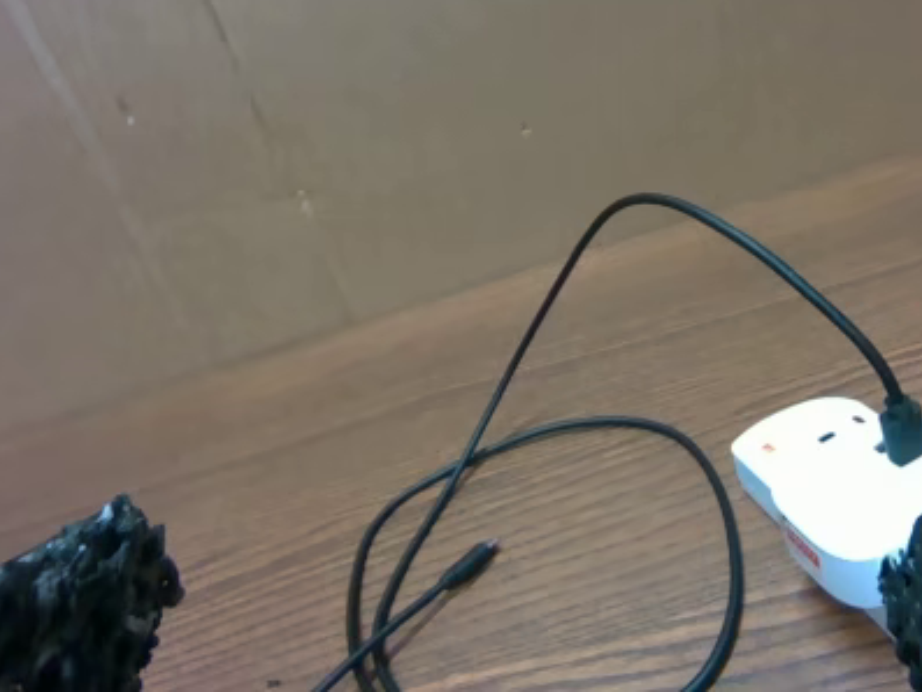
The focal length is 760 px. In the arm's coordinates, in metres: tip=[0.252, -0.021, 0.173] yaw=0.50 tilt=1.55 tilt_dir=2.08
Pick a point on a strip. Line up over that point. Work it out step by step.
Strip: pixel (851, 502)
Spot straight below the gripper: below the picture
Gap right in the picture ≈ 0.067 m
Gap up in the picture ≈ 0.129 m
Picture right, in the arm's axes = (cos(yaw), sin(yaw)) = (cos(0.50), sin(0.50)) = (0.878, 0.479)
Picture up, in the arm's axes = (-sin(yaw), cos(yaw)) = (-0.479, 0.878)
Move = gap right × picture right + gap up × picture up = 0.067 × (0.878, 0.479) + 0.129 × (-0.479, 0.878) = (-0.003, 0.145) m
New position = tip + move = (0.252, -0.021) + (-0.003, 0.145) = (0.249, 0.124) m
Distance to move = √((-0.003)² + 0.145²) = 0.145 m
Lined up to begin with (within 0.02 m)? 0.145 ≥ 0.02, so no
